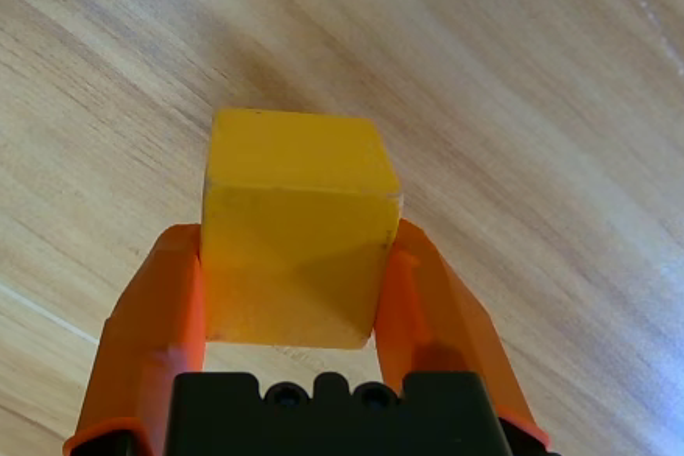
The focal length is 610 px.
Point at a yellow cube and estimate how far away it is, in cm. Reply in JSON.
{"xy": [301, 193], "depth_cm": 11.8}
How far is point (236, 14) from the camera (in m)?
0.157
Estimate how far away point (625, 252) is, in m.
0.196
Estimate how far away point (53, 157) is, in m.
0.183
